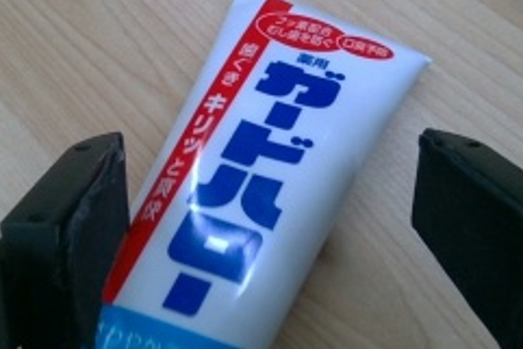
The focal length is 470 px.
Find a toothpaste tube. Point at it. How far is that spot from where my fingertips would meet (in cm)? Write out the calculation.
Where the fingertips would meet: pixel (270, 155), depth ≈ 11.2 cm
Toothpaste tube: pixel (263, 202), depth ≈ 10.5 cm
Forward = object depth - fingertip depth = 10.5 - 11.2 = -0.7 cm
Right of the fingertips ≈ -0.2 cm
Down from the fingertips ≈ 1.0 cm
Total distance = sqrt(forward^2 + right^2 + down^2) = sqrt((-0.7)^2 + (-0.2)^2 + 1.0^2) = 1.2 cm
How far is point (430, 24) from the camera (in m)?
0.15
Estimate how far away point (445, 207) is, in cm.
8.5
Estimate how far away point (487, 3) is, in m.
0.15
